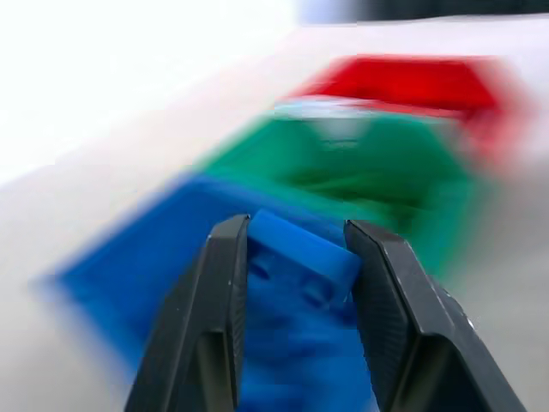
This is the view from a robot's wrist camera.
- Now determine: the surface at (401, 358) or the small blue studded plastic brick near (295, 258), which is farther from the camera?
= small blue studded plastic brick near (295, 258)
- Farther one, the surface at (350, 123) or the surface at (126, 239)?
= surface at (350, 123)
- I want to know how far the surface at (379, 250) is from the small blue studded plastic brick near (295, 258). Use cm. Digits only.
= 2.0
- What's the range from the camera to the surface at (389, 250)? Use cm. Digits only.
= 7.1
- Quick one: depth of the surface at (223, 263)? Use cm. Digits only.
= 6.8
